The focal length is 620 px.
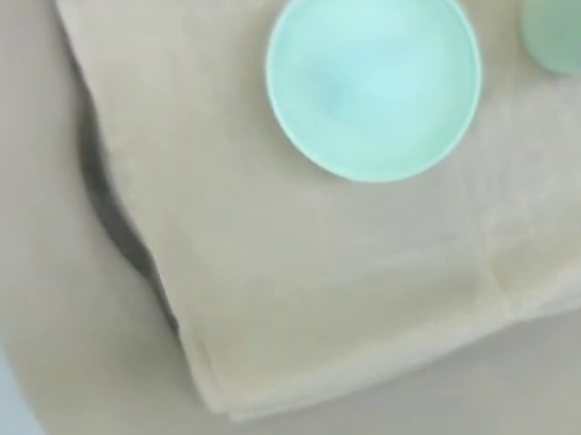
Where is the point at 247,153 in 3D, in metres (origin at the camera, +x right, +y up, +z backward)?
(-0.025, 0.036, -0.345)

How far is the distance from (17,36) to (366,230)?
0.764 feet

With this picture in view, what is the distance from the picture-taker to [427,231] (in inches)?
14.31

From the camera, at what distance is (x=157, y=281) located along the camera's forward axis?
0.36 metres

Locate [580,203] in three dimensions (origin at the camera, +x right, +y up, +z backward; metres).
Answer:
(0.193, 0.011, -0.381)

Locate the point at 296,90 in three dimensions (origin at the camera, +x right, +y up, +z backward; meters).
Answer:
(0.002, 0.068, -0.326)

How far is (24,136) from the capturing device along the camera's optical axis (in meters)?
0.33

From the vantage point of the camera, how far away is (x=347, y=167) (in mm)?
327

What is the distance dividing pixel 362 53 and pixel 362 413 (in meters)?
0.24

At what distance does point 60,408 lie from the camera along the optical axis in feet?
1.16

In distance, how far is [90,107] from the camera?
338mm

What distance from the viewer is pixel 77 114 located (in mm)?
336

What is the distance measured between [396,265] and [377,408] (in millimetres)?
111

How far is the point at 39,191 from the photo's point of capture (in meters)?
0.34

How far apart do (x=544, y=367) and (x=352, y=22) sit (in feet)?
0.94

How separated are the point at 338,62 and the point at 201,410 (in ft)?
0.75

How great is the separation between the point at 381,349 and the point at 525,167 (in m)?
0.15

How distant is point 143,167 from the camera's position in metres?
0.34
